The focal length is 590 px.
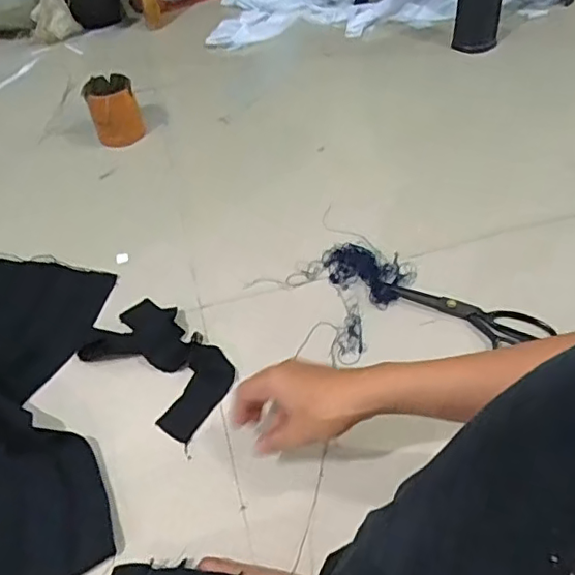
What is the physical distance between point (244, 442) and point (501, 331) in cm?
33.2

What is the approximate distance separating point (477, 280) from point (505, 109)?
0.54 meters

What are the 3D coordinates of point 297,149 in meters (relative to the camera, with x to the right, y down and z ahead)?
(0.023, -0.319, 1.372)

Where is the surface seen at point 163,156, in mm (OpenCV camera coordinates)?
(-212, -224, 1016)

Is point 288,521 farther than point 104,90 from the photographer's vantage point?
No

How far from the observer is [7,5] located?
1.21 meters

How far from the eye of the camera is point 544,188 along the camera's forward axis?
145.0cm

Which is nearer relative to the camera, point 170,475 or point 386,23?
point 170,475

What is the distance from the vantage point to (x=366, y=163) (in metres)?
1.45

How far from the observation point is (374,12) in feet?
4.04

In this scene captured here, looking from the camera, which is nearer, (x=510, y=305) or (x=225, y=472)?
(x=225, y=472)

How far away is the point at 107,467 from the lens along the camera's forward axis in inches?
24.82

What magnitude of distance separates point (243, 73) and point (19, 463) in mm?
886

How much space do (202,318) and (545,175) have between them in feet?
3.41

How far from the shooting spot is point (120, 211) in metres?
0.92

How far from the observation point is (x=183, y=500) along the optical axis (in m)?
0.60

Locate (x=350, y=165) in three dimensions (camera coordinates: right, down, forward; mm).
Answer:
(152, -295, 1439)

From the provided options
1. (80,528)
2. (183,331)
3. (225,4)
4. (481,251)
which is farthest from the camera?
(225,4)

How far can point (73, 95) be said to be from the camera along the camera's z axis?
1.10 metres

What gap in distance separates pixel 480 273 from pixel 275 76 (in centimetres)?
60.7

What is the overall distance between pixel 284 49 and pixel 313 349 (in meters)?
0.72

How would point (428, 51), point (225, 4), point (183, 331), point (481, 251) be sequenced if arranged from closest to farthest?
point (183, 331) < point (481, 251) < point (428, 51) < point (225, 4)

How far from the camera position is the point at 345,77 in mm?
1258
